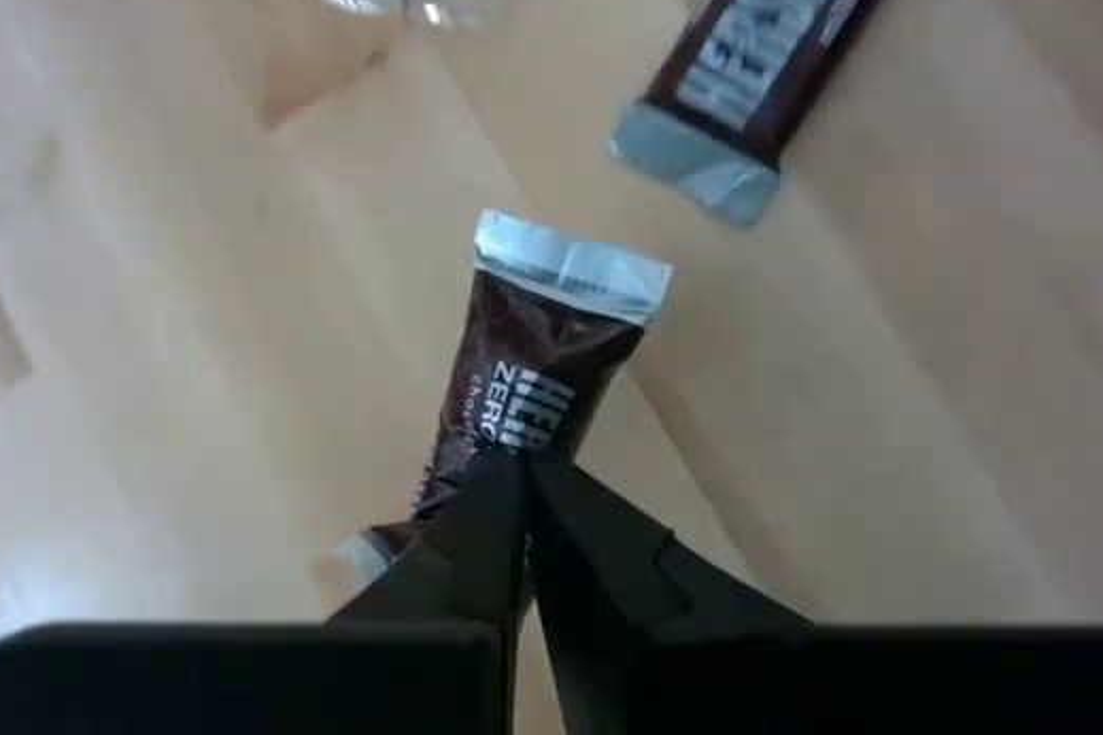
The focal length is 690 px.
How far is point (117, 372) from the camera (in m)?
0.169
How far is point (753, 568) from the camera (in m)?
0.134
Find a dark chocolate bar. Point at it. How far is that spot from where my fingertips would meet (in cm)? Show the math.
Where the fingertips would meet: pixel (526, 479), depth: about 11.0 cm
Dark chocolate bar: pixel (704, 132), depth: about 12.8 cm
Forward = object depth - fingertip depth = 12.8 - 11.0 = 1.8 cm
Right of the fingertips: about 3.5 cm
Down from the fingertips: about -6.1 cm
Distance = sqrt(forward^2 + right^2 + down^2) = sqrt(1.8^2 + 3.5^2 + (-6.1)^2) = 7.3 cm
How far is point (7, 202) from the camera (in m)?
0.175
